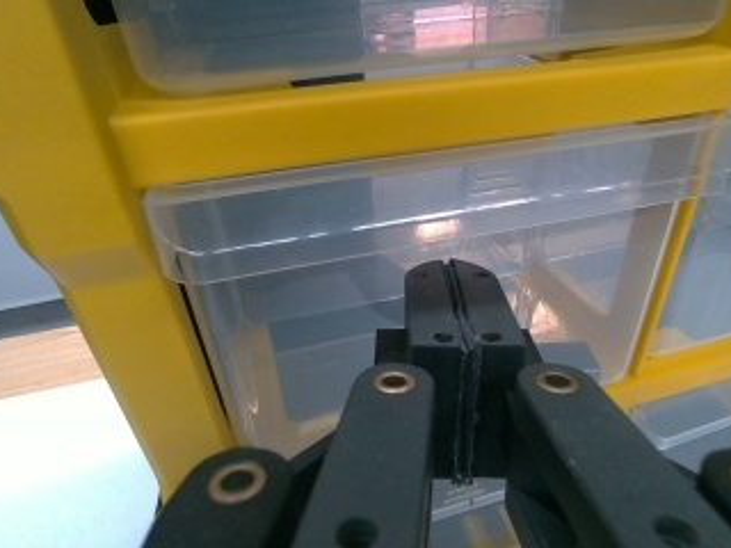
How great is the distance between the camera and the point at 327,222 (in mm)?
92

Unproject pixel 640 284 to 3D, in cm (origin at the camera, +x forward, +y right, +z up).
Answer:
(13.1, 7.6, -0.3)

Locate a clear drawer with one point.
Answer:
(320, 288)

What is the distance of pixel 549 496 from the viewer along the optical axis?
0.213 ft

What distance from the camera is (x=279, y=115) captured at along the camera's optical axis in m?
0.08

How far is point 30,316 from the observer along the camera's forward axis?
1347mm

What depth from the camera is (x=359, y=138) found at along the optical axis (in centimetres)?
8.5

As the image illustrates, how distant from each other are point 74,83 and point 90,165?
0.01 metres

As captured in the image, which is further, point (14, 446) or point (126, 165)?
point (14, 446)

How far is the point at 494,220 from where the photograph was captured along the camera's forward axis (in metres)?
0.10

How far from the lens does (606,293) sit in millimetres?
137

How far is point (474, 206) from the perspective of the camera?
0.10 meters

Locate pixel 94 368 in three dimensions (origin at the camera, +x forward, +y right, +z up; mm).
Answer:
(363, -193, -68)

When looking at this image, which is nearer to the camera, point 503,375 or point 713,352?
point 503,375

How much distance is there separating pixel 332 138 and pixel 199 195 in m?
0.02

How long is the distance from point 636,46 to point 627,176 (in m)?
0.03

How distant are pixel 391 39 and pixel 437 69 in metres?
0.01

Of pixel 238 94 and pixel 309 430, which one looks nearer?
pixel 238 94
